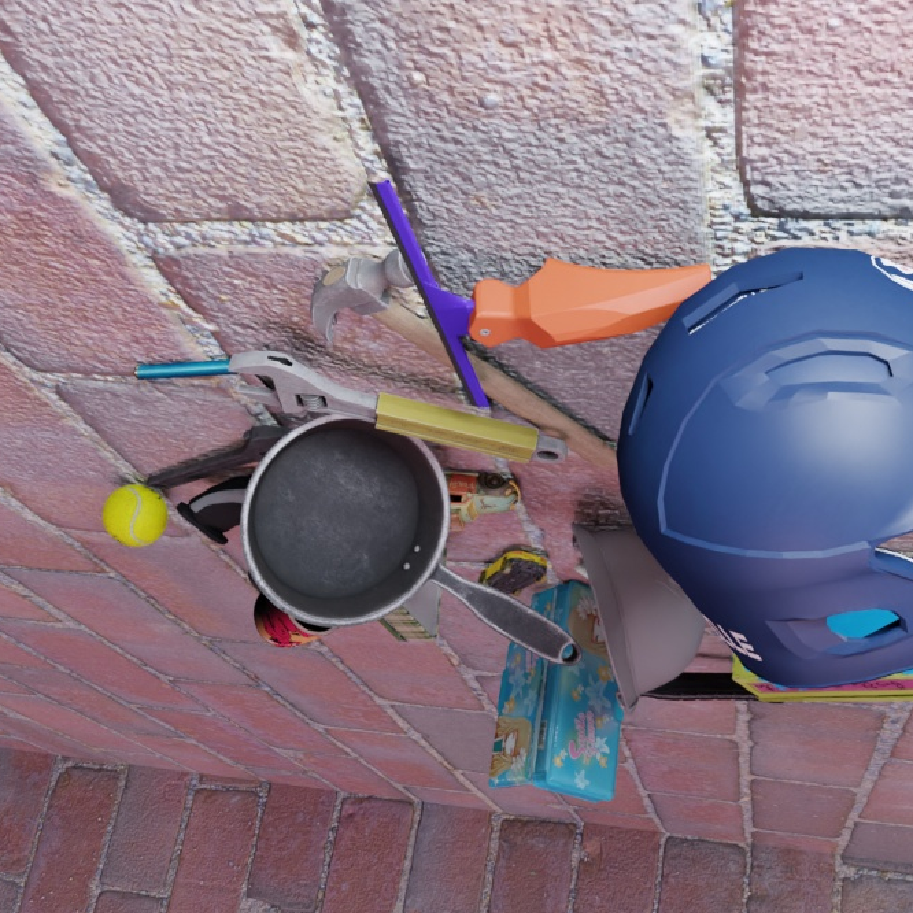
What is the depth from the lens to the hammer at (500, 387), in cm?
95.1
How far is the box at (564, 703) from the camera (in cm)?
140.1
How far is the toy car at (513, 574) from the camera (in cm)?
134.8
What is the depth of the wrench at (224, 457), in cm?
119.5
